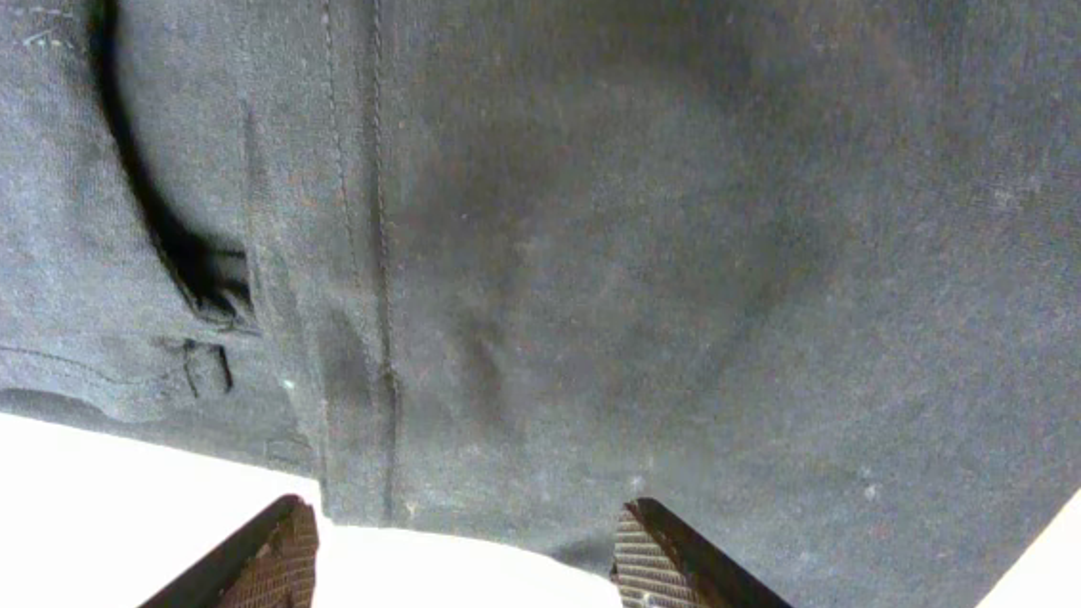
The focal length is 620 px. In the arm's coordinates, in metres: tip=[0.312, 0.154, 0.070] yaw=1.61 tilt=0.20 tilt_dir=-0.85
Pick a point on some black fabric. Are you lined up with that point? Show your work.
Black fabric: at (604, 230)
Going straight down, the gripper lands at: (508, 302)
Offset right in the picture ~ 0.021 m
Offset up in the picture ~ 0.020 m
Picture right, in the arm's axes = (cos(yaw), sin(yaw)) = (cos(1.61), sin(1.61)) = (-0.039, 0.999)
Picture up, in the arm's axes = (-sin(yaw), cos(yaw)) = (-0.999, -0.039)
Move = offset right * picture right + offset up * picture up = 0.021 * (-0.039, 0.999) + 0.020 * (-0.999, -0.039) = (-0.021, 0.020) m
Goal = tip + move = (0.312, 0.154) + (-0.021, 0.020) = (0.291, 0.174) m
Distance to move = sqrt((-0.021)**2 + 0.020**2) = 0.029 m
Lined up (within 0.02 m)? 0.029 >= 0.02, so no
